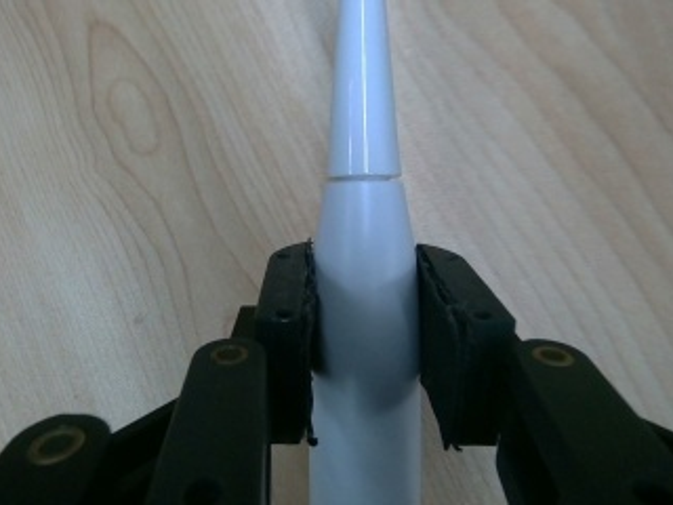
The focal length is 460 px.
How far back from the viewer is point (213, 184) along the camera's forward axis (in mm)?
137

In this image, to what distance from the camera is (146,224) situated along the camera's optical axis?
0.451ft

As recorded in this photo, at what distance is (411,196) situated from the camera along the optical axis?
0.432 ft

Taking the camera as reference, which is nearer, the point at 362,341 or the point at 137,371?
the point at 362,341

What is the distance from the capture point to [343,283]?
8.8 centimetres

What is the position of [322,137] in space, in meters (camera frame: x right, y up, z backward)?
(-0.004, 0.034, -0.134)

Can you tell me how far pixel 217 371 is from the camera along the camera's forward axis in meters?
0.066

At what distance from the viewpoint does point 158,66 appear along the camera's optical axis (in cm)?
13.8

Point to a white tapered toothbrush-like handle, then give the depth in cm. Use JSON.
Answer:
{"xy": [362, 127], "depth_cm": 8.8}

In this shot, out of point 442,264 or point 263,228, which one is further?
point 263,228

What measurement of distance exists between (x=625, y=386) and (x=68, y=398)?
0.532 feet

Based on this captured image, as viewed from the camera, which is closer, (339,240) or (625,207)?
(339,240)

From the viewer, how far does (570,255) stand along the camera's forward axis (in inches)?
5.05

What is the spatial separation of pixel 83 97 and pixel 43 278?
0.058 m

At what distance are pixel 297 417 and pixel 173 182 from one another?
8.9 centimetres

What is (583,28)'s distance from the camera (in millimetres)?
130

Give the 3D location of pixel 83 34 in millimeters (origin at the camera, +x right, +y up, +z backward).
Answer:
(-80, 68, -140)

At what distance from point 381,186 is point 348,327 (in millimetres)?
28
